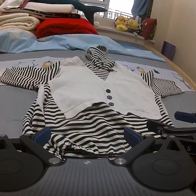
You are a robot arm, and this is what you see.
1. Could you estimate how far the red quilt near (65, 27) is from the camera in cm?
Approx. 77.0 cm
2. So how far away from us is the crumpled light-blue sheet near (55, 42) in this picture in cm?
Approx. 80.7 cm
3. I want to know how far the spot at pixel (134, 116) is from the camera. Answer in cm.
Approx. 36.6 cm
4. which is deeper the spot at pixel (91, 113) or the smooth white vest-shaped panel near (88, 87)
The smooth white vest-shaped panel near (88, 87)
5. Which has the larger depth value, the spot at pixel (47, 87) or the spot at pixel (26, 146)?
The spot at pixel (47, 87)
6. Between the spot at pixel (97, 13) and the spot at pixel (124, 119), which is at greater depth?
The spot at pixel (97, 13)
7. Depth of the spot at pixel (151, 16) from the viewer in cm?
Approx. 134.0 cm
